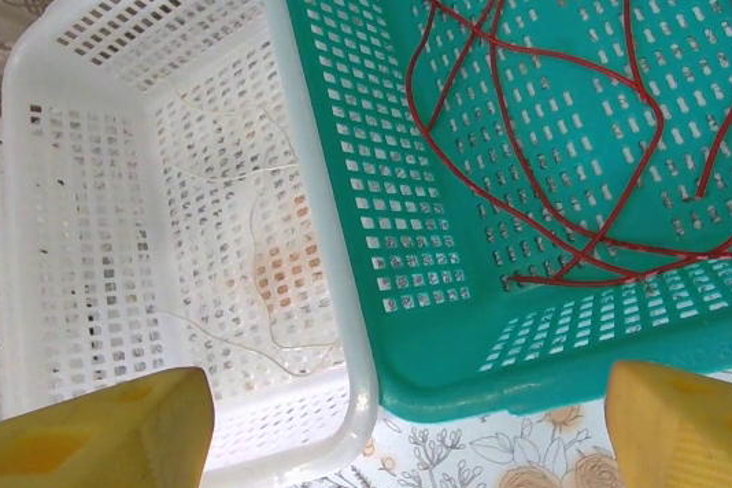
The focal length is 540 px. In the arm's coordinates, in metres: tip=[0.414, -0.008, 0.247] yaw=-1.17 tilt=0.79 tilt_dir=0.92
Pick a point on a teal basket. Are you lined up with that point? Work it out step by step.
Teal basket: pixel (468, 343)
Spot straight below the gripper: (563, 341)
Gap right in the picture ≈ -0.054 m
Gap up in the picture ≈ -0.003 m
Picture right, in the arm's axes = (cos(yaw), sin(yaw)) = (cos(-1.17), sin(-1.17)) = (0.390, -0.921)
Picture up, in the arm's axes = (-sin(yaw), cos(yaw)) = (0.921, 0.390)
Move = gap right × picture right + gap up × picture up = -0.054 × (0.390, -0.921) + (-0.003) × (0.921, 0.390) = (-0.024, 0.049) m
Target = tip + move = (0.414, -0.008) + (-0.024, 0.049) = (0.390, 0.041) m
Distance to move = √((-0.024)² + 0.049²) = 0.055 m
Lined up (within 0.02 m)? 0.055 ≥ 0.02, so no
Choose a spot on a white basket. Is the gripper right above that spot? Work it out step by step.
White basket: pixel (122, 241)
Spot straight below the gripper: (563, 341)
Gap right in the picture ≈ -0.345 m
Gap up in the picture ≈ 0.070 m
Picture right, in the arm's axes = (cos(yaw), sin(yaw)) = (cos(-1.17), sin(-1.17)) = (0.390, -0.921)
Picture up, in the arm's axes = (-sin(yaw), cos(yaw)) = (0.921, 0.390)
Move = gap right × picture right + gap up × picture up = -0.345 × (0.390, -0.921) + 0.070 × (0.921, 0.390) = (-0.070, 0.345) m
Target = tip + move = (0.414, -0.008) + (-0.070, 0.345) = (0.344, 0.337) m
Distance to move = √((-0.070)² + 0.345²) = 0.352 m
Lined up (within 0.02 m)? 0.352 ≥ 0.02, so no
